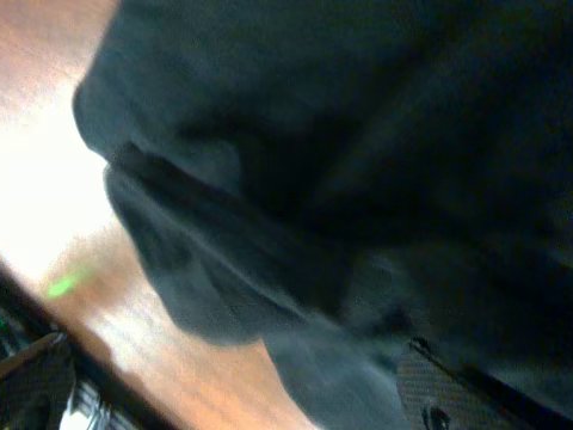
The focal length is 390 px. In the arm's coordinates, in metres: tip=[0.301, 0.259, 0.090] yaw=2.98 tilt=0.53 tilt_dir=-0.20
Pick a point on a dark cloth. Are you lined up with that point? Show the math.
Dark cloth: at (359, 148)
Spot straight below the gripper: (344, 221)
Error right in the image ≈ 0.001 m
Error up in the image ≈ 0.032 m
Image right, in the arm's axes = (cos(yaw), sin(yaw)) = (cos(2.98), sin(2.98)) = (-0.987, 0.161)
Image up, in the arm's axes = (-sin(yaw), cos(yaw)) = (-0.161, -0.987)
Move = error right × image right + error up × image up = 0.001 × (-0.987, 0.161) + 0.032 × (-0.161, -0.987) = (-0.006, -0.031) m
New position = tip + move = (0.301, 0.259) + (-0.006, -0.031) = (0.295, 0.228) m
Distance to move = √((-0.006)² + (-0.031)²) = 0.032 m
Lined up (within 0.02 m)? 0.032 ≥ 0.02, so no
